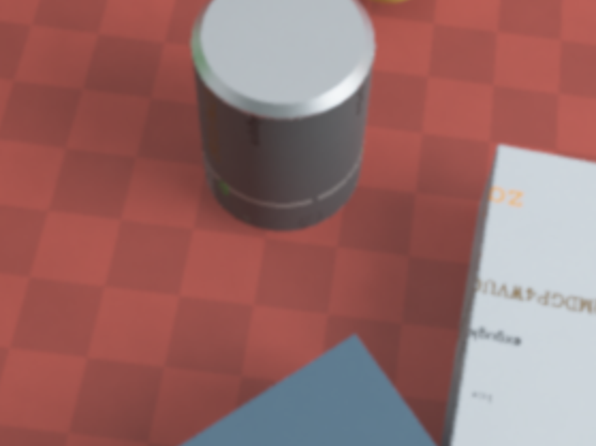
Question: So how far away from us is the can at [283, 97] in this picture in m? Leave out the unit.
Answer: 0.487

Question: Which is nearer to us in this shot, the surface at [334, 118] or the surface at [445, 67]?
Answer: surface at [334, 118]

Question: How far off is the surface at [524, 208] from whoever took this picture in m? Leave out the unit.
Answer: 0.521

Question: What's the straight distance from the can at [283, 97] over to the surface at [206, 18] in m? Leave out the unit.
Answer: 0.049

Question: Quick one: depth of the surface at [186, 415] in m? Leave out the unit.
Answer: 0.545

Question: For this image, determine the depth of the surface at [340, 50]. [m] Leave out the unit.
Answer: 0.498

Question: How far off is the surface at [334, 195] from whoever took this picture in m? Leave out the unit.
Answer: 0.564

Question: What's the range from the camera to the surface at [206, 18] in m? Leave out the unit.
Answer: 0.504

